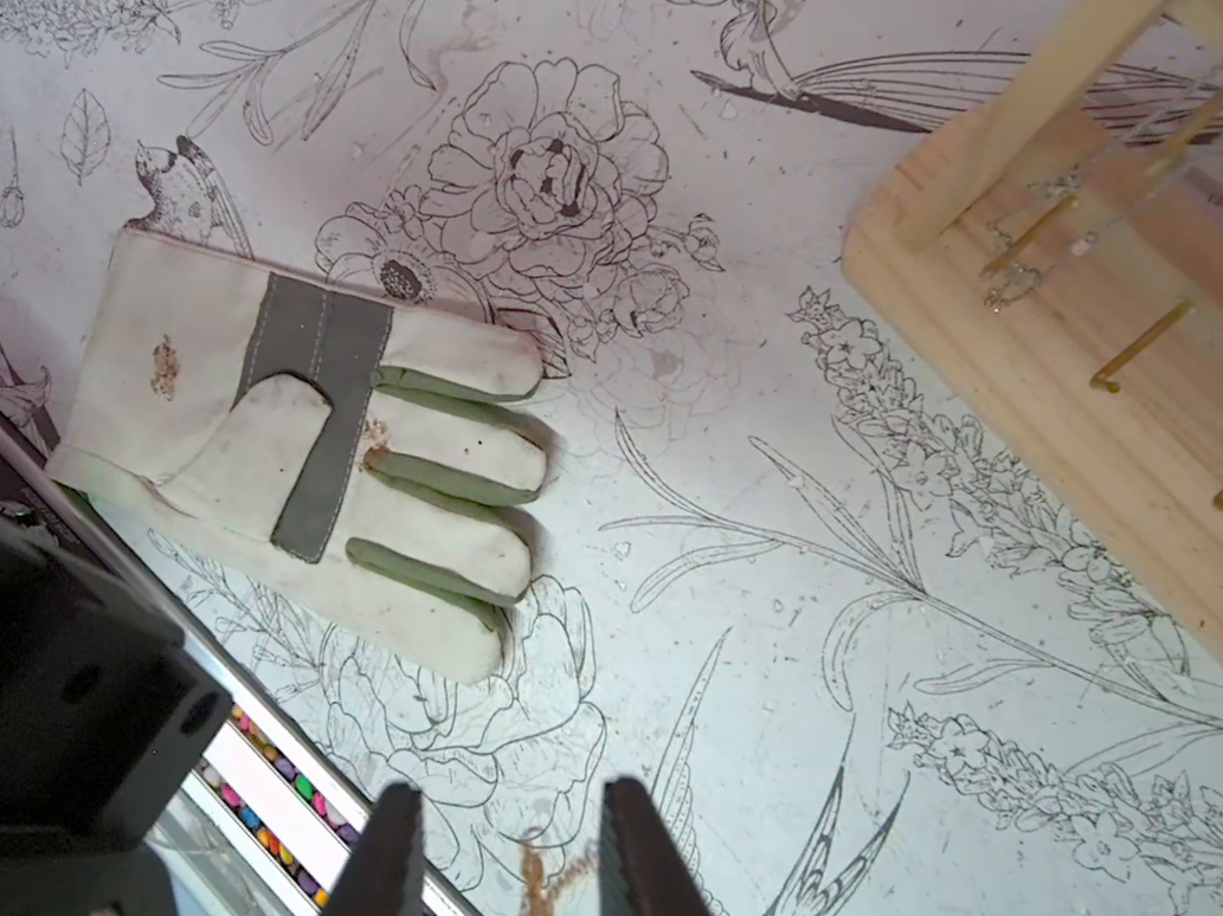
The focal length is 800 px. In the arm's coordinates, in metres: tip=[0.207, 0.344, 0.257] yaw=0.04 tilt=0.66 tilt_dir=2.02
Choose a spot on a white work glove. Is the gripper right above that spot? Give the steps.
White work glove: pixel (287, 421)
Where the gripper would land: (690, 592)
Error right in the picture ≈ -0.185 m
Error up in the picture ≈ 0.067 m
Picture right, in the arm's axes = (cos(yaw), sin(yaw)) = (cos(0.04), sin(0.04)) = (0.999, 0.040)
Picture up, in the arm's axes = (-sin(yaw), cos(yaw)) = (-0.040, 0.999)
Move = error right * picture right + error up * picture up = -0.185 * (0.999, 0.040) + 0.067 * (-0.040, 0.999) = (-0.187, 0.060) m
New position = tip + move = (0.207, 0.344) + (-0.187, 0.060) = (0.020, 0.404) m
Distance to move = sqrt((-0.187)^2 + 0.060^2) = 0.196 m
Lined up (within 0.02 m)? 0.196 >= 0.02, so no
